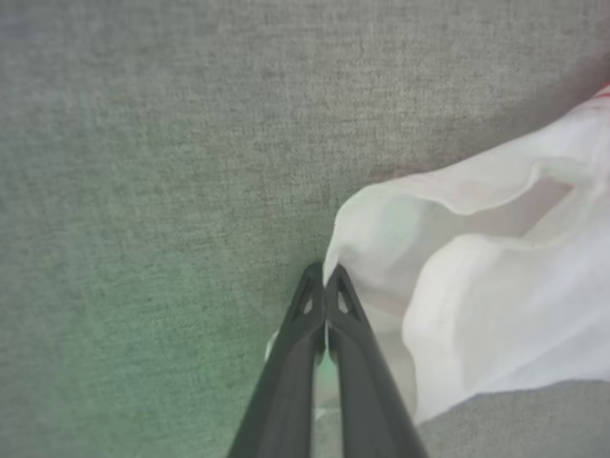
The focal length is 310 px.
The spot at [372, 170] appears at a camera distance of 9.2 cm.
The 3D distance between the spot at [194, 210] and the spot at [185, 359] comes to 4.7 cm.
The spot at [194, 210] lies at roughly 9.0 cm from the camera.
